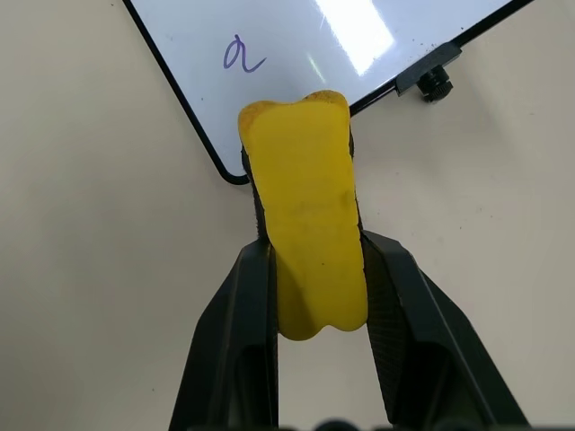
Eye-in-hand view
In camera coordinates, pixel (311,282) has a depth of 8.5cm.
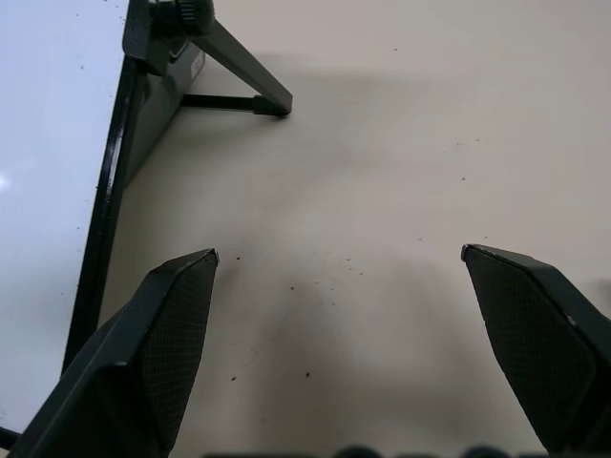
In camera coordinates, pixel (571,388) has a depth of 6.2cm.
